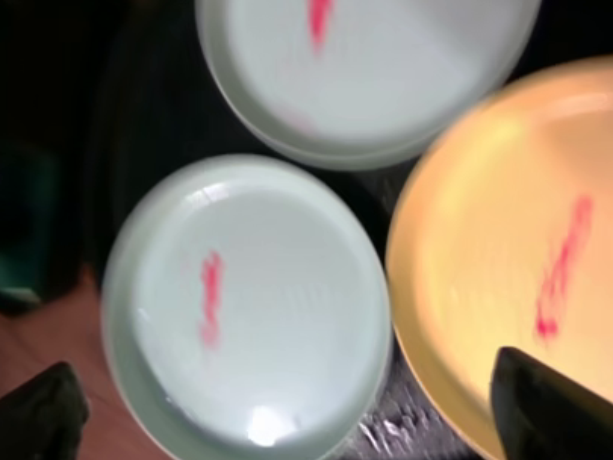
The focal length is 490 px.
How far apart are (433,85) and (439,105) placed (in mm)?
11

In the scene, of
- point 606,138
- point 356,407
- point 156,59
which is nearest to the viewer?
point 606,138

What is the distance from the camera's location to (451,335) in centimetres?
25.5

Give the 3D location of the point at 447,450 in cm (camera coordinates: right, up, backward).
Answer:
(7.1, -11.2, -25.9)

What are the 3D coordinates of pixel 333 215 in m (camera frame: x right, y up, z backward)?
(0.014, 0.008, -0.273)

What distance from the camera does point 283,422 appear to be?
11.37 inches

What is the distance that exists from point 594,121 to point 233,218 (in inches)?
7.54

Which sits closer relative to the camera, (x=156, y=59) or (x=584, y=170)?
(x=584, y=170)

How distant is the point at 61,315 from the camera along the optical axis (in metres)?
0.375

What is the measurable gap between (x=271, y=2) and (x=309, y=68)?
47mm

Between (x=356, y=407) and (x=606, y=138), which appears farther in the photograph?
(x=356, y=407)

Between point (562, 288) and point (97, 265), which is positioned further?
point (97, 265)

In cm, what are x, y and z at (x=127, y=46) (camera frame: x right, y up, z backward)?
(-12.2, 12.6, -32.3)

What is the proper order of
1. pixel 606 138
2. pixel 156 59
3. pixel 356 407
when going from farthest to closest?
pixel 156 59
pixel 356 407
pixel 606 138

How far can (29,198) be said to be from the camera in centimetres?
35.8

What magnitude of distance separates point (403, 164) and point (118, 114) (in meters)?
0.198

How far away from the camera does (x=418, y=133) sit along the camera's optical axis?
0.836 ft

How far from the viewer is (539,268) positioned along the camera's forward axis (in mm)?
238

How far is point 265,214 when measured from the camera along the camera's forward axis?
0.292m

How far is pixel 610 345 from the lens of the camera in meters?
0.227

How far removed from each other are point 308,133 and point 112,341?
180 mm

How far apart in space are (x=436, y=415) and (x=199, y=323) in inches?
5.83

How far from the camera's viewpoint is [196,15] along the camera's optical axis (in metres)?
0.308
